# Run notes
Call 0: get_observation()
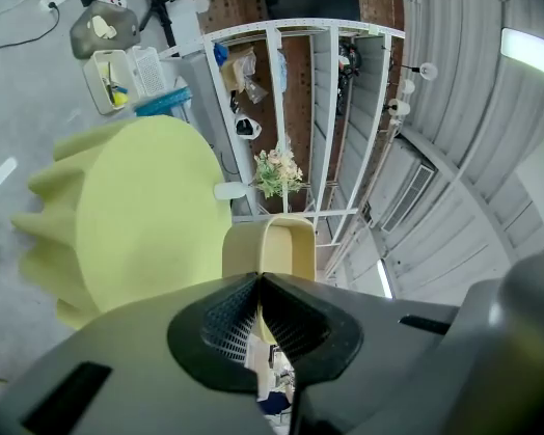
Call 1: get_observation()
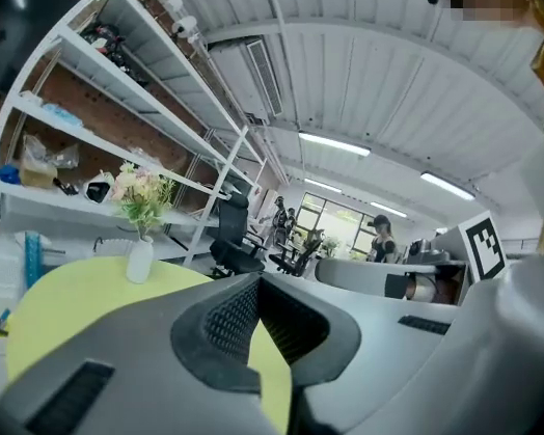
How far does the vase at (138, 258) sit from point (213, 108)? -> Somewhere around 1.80 metres.
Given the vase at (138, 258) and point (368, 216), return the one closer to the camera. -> I'd say the vase at (138, 258).
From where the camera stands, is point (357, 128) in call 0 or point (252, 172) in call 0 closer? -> The closer one is point (357, 128) in call 0.
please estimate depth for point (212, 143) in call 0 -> I'd say 1.76 metres.
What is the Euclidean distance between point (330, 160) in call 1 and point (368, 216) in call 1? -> The distance is about 2.35 metres.
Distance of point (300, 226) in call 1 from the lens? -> Maybe 5.13 metres.
